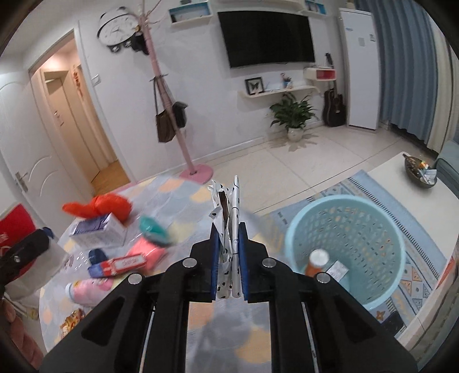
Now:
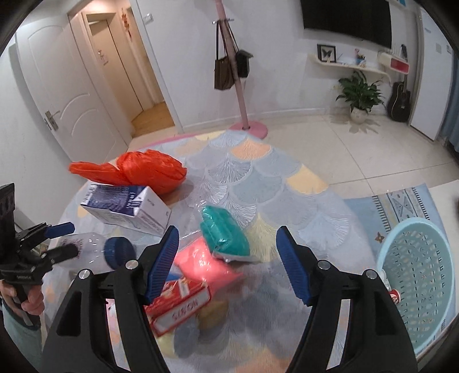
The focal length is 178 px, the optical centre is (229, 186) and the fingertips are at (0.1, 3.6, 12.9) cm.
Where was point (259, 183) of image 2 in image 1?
[175, 203]
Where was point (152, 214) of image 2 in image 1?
[115, 229]
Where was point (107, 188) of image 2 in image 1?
[86, 221]
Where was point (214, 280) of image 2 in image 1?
[148, 253]
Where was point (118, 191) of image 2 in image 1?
[93, 221]
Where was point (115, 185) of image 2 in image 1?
[91, 217]
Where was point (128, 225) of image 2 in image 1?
[101, 245]
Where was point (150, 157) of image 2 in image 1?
[109, 197]
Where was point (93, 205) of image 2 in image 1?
[78, 233]
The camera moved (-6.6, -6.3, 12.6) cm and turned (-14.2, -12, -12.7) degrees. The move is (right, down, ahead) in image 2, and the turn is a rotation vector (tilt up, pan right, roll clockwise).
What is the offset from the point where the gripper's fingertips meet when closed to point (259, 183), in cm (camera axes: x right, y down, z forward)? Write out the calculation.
Same point in image 1: (175, 203)
Lens distortion: too large to triangulate
Estimated depth ≈ 21.4 cm
Right of the camera = (x - centre x) · depth / focal length = (259 - 229) · 21.4 / 178 = 3.6 cm
Down from the camera = (y - centre y) · depth / focal length = (183 - 186) · 21.4 / 178 = -0.4 cm
Offset = (right, down, depth) - fingertips = (3.6, -0.4, 21.4) - (0.1, 3.6, 12.9) = (3.5, -4.0, 8.5) cm
Between the fingers? no
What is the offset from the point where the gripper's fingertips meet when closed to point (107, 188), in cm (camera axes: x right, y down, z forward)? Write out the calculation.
Same point in image 1: (86, 221)
Lens distortion: large, but it mostly cancels out here
Without the rotation = (86, 221) rotated by (14.2, 12, 12.7) degrees = (140, 151)
Shift in y = 151 - 188 = -37 px
Pixels from centre = 151 - 186 = -35 px
Depth = (focal length · move down - pixels from centre · move ahead) / shift = (178 · (-6.3) - (-35) · 12.6) / (-37) = (-1121.4 - (-441)) / (-37) = -680.4 / (-37) = 18.4 cm
Right of the camera ≈ -15.2 cm
Down from the camera ≈ 0.2 cm
Offset = (right, down, depth) - fingertips = (-15.2, 0.2, 18.4) - (0.1, 3.6, 12.9) = (-15.3, -3.4, 5.5) cm
Between the fingers? no
